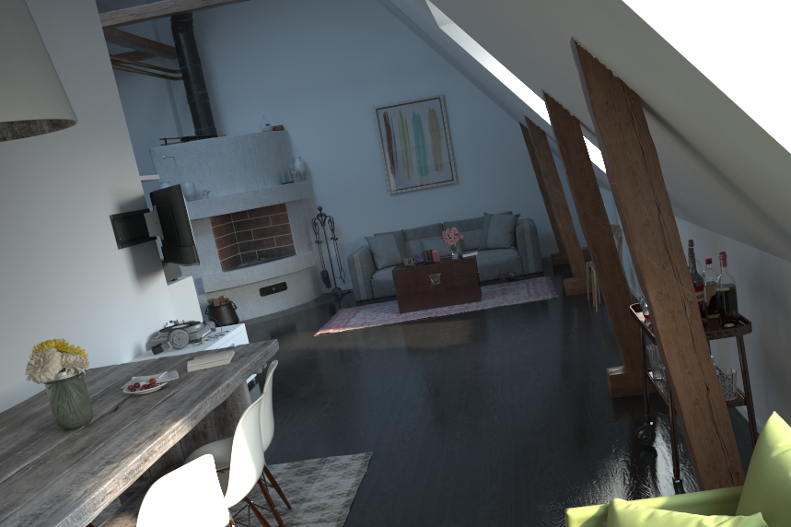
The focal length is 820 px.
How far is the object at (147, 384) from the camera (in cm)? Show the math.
Opposite edges: (122, 391), (167, 382)
Real size ≈ 21.2 cm
Apparent size = √((167 - 122)² + (391 - 382)²) = 46 px
Distance from the camera = focal length · real size / apparent size = 820 · 21.2 / 46 = 377.9 cm
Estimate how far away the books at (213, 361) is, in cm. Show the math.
Opposite edges: (187, 364), (234, 354)
Real size ≈ 24.1 cm
Apparent size = √((234 - 187)² + (364 - 354)²) = 48 px
Distance from the camera = focal length · real size / apparent size = 820 · 24.1 / 48 = 411.7 cm
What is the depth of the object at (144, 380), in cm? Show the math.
Opposite edges: (122, 388), (173, 380)
Real size ≈ 25.1 cm
Apparent size = √((173 - 122)² + (388 - 380)²) = 52 px
Distance from the camera = focal length · real size / apparent size = 820 · 25.1 / 52 = 395.8 cm
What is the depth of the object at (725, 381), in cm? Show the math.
Opposite edges: (715, 365), (726, 401)
Real size ≈ 15.9 cm
Apparent size = √((726 - 715)² + (401 - 365)²) = 38 px
Distance from the camera = focal length · real size / apparent size = 820 · 15.9 / 38 = 343.1 cm
